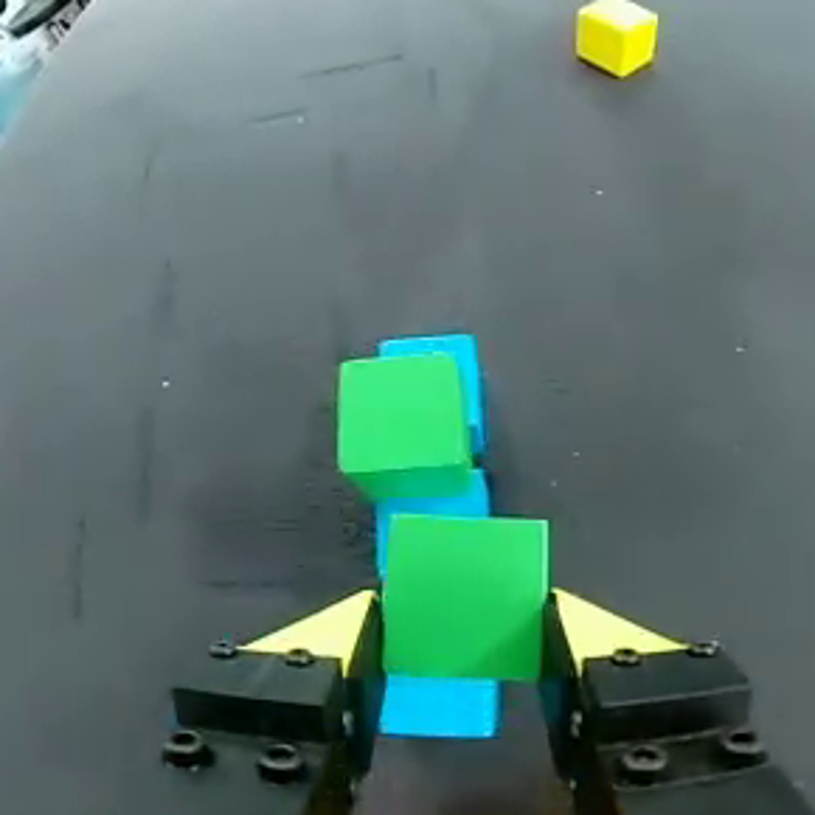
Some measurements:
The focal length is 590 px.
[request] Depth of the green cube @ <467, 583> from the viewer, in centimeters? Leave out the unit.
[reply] 10.7
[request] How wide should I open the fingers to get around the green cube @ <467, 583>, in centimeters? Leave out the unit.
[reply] 3.1
